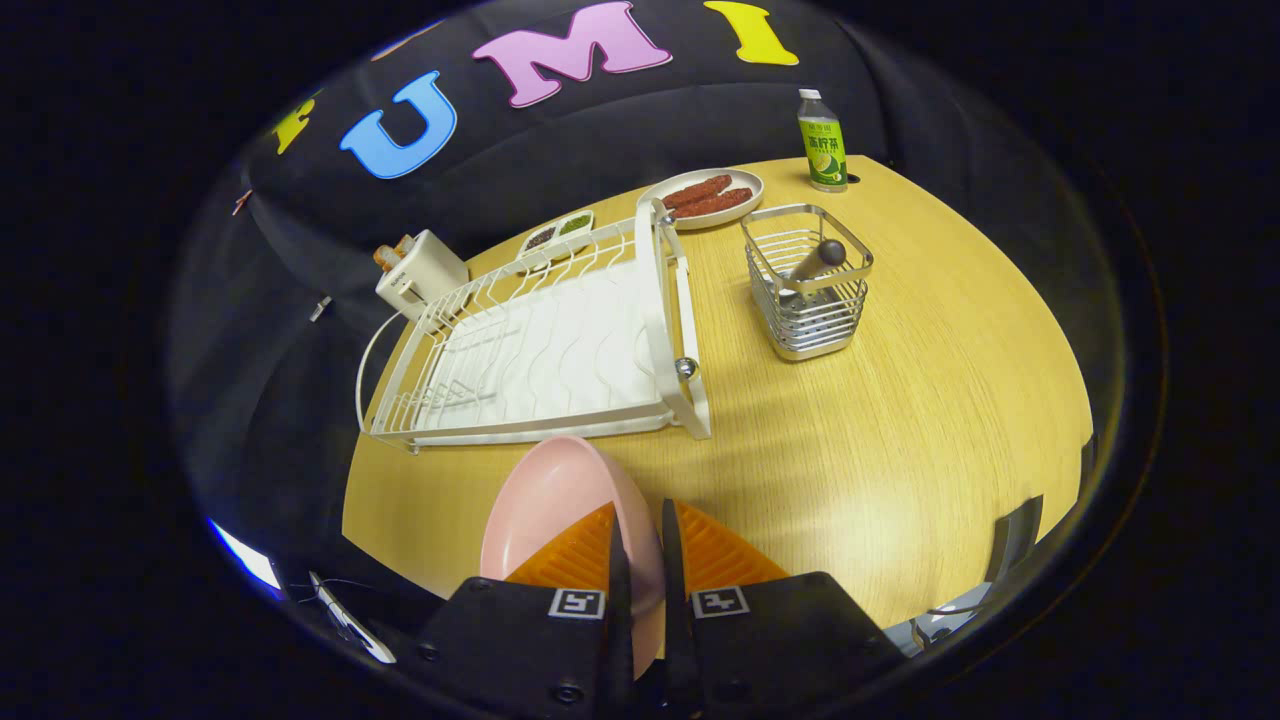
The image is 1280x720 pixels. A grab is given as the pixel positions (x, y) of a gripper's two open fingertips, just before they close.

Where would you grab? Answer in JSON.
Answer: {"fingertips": [[743, 259], [853, 248]]}

